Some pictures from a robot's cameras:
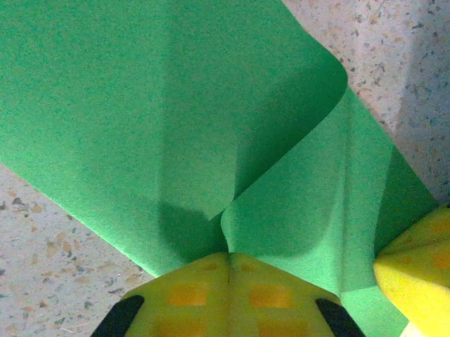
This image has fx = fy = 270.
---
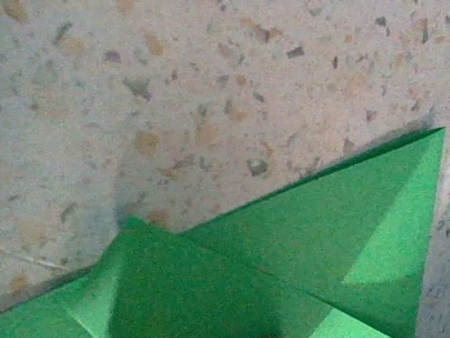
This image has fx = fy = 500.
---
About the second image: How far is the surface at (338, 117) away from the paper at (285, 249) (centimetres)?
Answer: I get 2.4 cm.
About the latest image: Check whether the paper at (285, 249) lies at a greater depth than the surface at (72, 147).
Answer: yes
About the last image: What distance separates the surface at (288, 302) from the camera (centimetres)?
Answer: It's roughly 8.7 cm from the lens.
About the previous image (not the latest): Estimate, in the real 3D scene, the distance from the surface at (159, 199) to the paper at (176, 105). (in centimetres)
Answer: That's roughly 3.0 cm.
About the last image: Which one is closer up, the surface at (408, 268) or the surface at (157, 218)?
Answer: The closer one is the surface at (157, 218).
